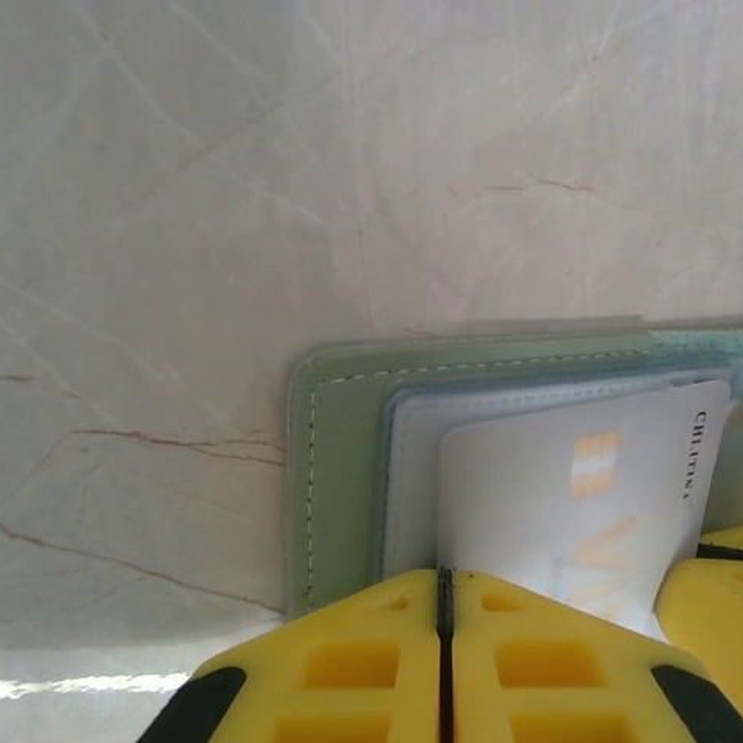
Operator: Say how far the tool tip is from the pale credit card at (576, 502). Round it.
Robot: 3 centimetres
